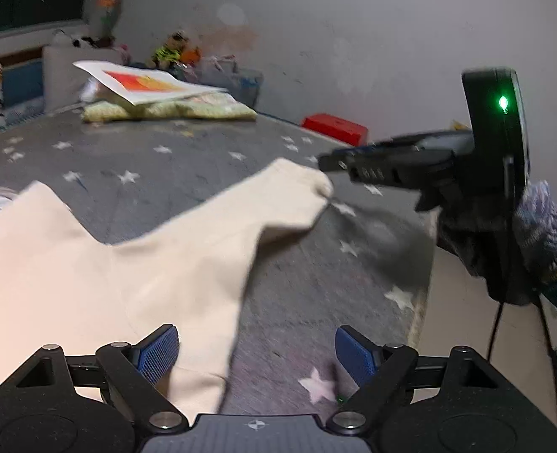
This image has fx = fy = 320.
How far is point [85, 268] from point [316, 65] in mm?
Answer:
1767 millimetres
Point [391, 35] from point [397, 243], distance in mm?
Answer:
1581 millimetres
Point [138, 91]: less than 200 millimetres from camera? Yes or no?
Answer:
no
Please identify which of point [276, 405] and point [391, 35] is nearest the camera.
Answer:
point [276, 405]
